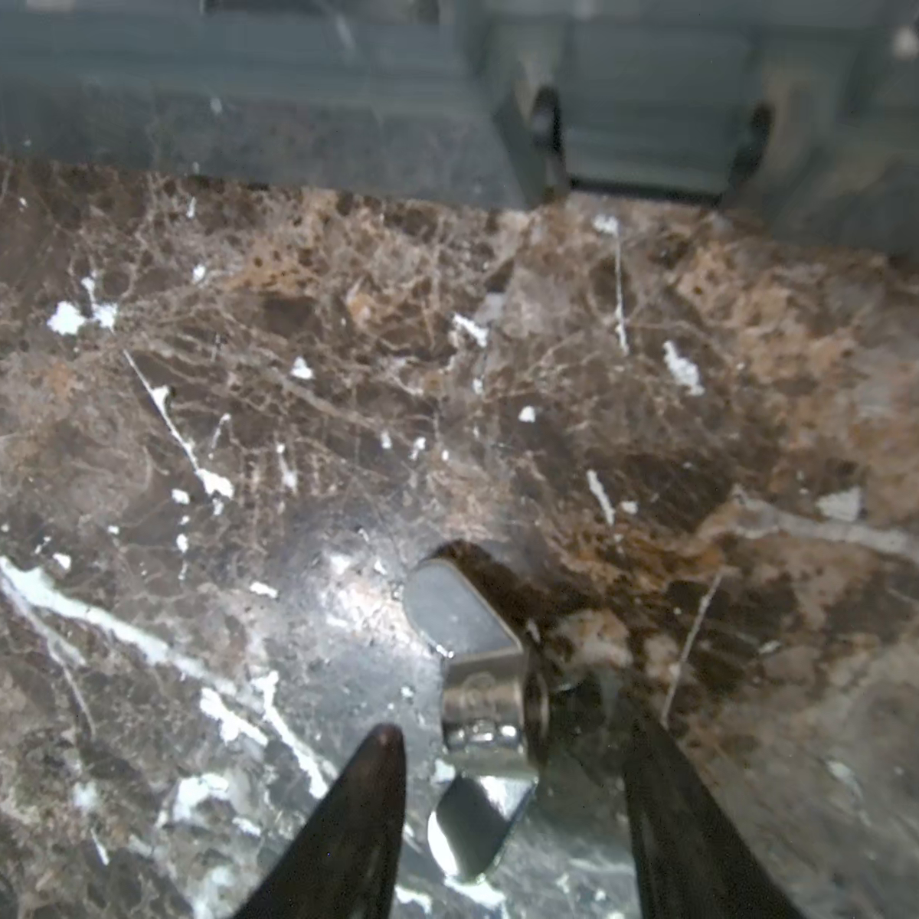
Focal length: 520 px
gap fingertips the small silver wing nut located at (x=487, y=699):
1.2 centimeters
